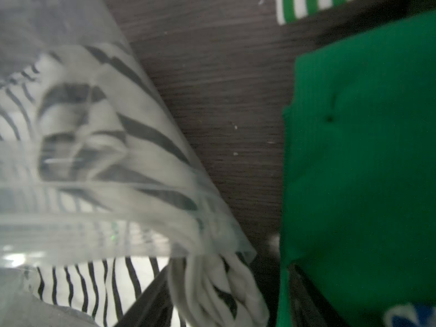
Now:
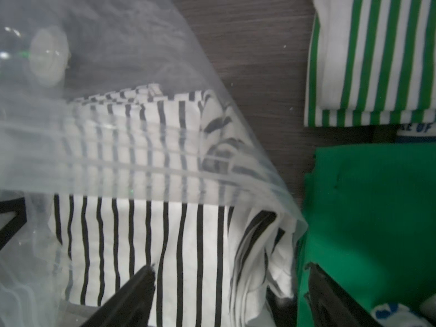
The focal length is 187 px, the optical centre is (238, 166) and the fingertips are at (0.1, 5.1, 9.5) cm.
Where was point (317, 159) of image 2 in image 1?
[296, 80]
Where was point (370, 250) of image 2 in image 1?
[386, 220]
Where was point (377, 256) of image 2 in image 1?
[399, 230]
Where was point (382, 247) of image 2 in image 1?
[408, 215]
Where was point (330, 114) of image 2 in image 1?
out of view
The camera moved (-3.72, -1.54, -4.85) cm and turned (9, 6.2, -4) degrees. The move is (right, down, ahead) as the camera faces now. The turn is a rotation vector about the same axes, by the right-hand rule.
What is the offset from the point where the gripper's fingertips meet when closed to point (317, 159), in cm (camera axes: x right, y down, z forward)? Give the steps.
Same point in image 1: (296, 80)
Lens distortion: small
Corrected for the turn = (296, 80) rotated by (-9, -6.2, 4) degrees = (276, 118)
Disparity in x = 276 - 317 = -41 px
Pixels from centre = 276 - 238 = 38 px
Depth = (focal length * move right - pixels from centre * move ahead) / disparity = (187 * (-3.72) - 38 * (-4.85)) / (-41) = (-695.64 - (-184.3)) / (-41) = -511.34 / (-41) = 12.5 cm
Right of the camera = (x - centre x) * depth / focal length = (317 - 238) * 12.5 / 187 = 5.3 cm
Down from the camera = (y - centre y) * depth / focal length = (159 - 166) * 12.5 / 187 = -0.5 cm
From the fingertips = (right, down, depth) - fingertips = (5.3, -0.5, 12.5) - (0.1, 5.1, 9.5) = (5.2, -5.6, 3.0) cm
If I closed now, would that point be between the fingertips? no
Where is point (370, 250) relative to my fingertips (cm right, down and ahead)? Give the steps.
Same point in image 1: (386, 220)
Lens distortion: small, but non-square pixels can throw off triangulation
Depth by eye ≈ 11.3 cm
Right of the camera ≈ 8.0 cm
Down from the camera ≈ 4.7 cm
From the fingertips = (right, down, depth) - fingertips = (8.0, 4.7, 11.3) - (0.1, 5.1, 9.5) = (7.9, -0.4, 1.8) cm
If I closed now, would that point be between the fingertips? no
